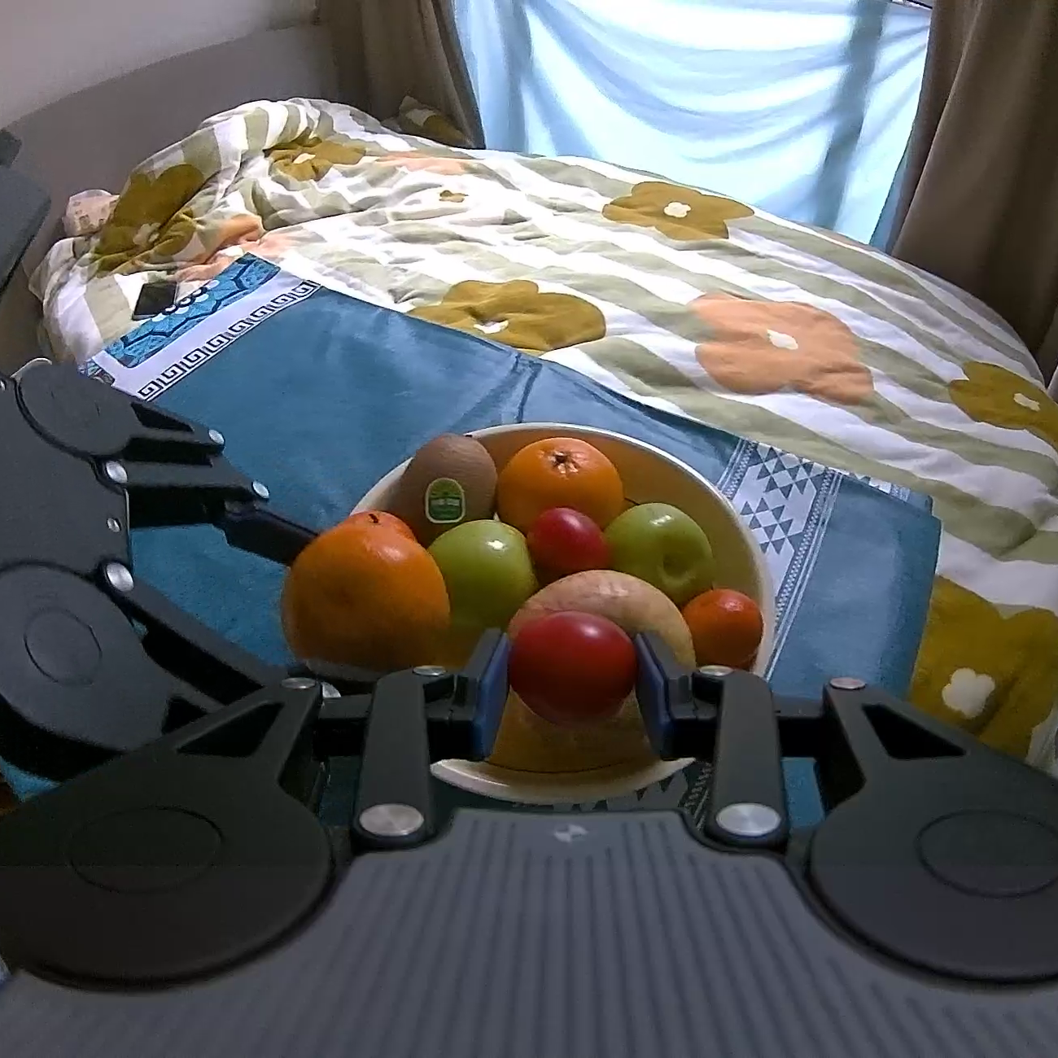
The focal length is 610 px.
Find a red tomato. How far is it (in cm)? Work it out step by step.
Pixel: (572, 668)
Endpoints: (573, 611), (573, 720)
Apparent span = 720 - 611 = 109 px
Actual span ≈ 2.5 cm
Depth = focal length · actual span / apparent span = 610 · 2.5 / 109 = 14.0 cm
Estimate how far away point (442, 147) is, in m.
1.320
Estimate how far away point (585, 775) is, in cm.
20.3
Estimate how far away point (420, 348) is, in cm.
43.4
